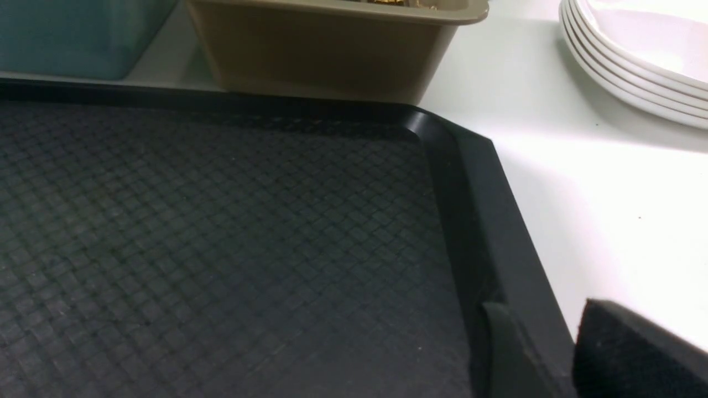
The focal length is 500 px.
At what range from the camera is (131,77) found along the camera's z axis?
397 millimetres

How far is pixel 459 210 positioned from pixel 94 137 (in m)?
0.24

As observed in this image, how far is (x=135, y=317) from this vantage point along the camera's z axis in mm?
238

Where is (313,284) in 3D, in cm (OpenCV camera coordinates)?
(-2.6, 4.0, 26.2)

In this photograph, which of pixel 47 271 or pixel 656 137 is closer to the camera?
pixel 47 271

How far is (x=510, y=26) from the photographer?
1.772 ft

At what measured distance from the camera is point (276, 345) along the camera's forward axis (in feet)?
0.77

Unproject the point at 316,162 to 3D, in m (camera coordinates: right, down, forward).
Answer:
(-0.032, -0.031, 0.337)

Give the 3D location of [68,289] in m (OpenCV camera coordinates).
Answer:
(-0.144, 0.040, 0.246)

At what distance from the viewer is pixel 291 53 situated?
0.35 meters

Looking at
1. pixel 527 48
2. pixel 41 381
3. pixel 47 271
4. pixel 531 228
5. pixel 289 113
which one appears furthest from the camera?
pixel 527 48

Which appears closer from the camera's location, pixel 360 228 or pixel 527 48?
pixel 360 228

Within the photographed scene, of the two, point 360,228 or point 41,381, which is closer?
point 41,381

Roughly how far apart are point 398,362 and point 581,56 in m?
0.34

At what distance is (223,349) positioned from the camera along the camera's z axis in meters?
0.23

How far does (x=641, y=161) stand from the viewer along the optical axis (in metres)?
0.37

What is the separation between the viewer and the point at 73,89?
36.2cm

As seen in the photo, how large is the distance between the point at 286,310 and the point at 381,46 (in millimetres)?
191

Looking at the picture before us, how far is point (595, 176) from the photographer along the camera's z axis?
0.35 meters

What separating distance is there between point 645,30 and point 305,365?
1.681 feet

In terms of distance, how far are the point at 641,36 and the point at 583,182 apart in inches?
10.80

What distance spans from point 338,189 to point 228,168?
0.237ft

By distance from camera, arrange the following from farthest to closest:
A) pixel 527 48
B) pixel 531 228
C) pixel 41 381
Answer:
pixel 527 48 → pixel 531 228 → pixel 41 381
